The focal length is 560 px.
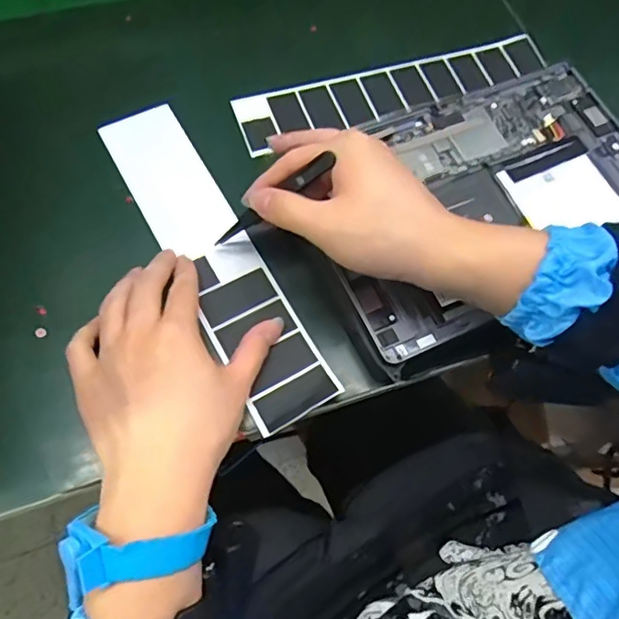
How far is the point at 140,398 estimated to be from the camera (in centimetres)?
29.3

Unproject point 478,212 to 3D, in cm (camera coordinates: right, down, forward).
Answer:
(11.9, -6.8, 39.1)

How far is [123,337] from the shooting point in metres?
0.312

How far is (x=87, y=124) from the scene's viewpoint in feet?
1.385

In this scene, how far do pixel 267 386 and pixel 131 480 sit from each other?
0.350 ft

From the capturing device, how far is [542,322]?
0.306 metres

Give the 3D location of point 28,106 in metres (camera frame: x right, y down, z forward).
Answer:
(-0.213, -0.154, 0.424)

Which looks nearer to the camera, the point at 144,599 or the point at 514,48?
the point at 144,599

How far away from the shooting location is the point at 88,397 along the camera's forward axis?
0.310m

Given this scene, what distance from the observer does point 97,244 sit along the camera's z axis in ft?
1.269

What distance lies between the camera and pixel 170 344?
307mm

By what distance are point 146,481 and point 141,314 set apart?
0.309 ft

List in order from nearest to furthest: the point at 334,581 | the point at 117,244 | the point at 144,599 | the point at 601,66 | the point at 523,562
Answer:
the point at 144,599 < the point at 523,562 < the point at 117,244 < the point at 334,581 < the point at 601,66

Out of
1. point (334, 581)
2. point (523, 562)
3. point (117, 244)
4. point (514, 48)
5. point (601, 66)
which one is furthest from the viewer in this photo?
point (601, 66)

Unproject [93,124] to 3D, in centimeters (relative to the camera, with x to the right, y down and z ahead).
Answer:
(-16.3, -14.0, 42.1)

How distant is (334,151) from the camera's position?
0.307 m

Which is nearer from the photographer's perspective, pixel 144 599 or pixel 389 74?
pixel 144 599

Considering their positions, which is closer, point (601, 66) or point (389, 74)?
point (389, 74)

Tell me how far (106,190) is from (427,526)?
0.359 m

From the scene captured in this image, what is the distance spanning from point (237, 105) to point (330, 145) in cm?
16.1

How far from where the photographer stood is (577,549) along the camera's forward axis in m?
0.283

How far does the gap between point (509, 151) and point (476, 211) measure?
55mm

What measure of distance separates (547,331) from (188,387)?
19.8 centimetres
